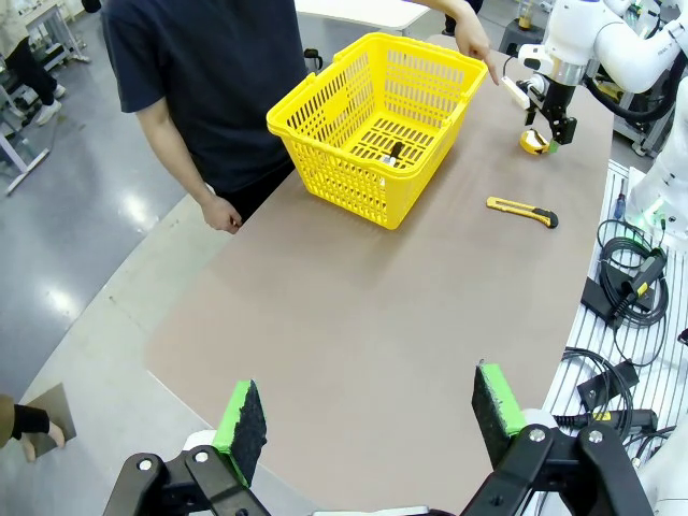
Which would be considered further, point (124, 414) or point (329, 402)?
point (124, 414)

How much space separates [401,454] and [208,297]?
39.8 cm

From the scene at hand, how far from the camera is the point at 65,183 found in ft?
7.038

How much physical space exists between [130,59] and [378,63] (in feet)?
1.609

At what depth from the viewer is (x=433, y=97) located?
2.412 ft

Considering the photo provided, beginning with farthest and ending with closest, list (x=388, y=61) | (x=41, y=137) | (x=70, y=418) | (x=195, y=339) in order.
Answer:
(x=41, y=137) > (x=70, y=418) > (x=388, y=61) > (x=195, y=339)

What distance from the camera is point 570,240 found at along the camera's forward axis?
2.110 feet

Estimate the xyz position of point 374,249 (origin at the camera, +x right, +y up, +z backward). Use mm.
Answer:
(56, 19, -657)

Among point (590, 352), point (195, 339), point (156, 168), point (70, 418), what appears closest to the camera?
point (195, 339)

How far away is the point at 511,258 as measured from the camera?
632mm

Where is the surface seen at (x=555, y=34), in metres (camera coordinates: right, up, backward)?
(0.368, 0.390, -0.517)

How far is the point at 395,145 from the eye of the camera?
2.515 ft

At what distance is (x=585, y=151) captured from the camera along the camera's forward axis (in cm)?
76.1

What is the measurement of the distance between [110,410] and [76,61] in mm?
3918

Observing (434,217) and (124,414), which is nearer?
(434,217)

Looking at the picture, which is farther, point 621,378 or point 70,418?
point 70,418

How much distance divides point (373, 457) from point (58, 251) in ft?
7.216

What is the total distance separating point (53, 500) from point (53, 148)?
2514mm

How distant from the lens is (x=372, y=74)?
74.7cm

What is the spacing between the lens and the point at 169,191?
2.005 m

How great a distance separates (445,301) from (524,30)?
225.7 cm

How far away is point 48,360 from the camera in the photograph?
1.489m

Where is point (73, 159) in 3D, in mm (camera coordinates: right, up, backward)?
(-1928, 730, -2262)
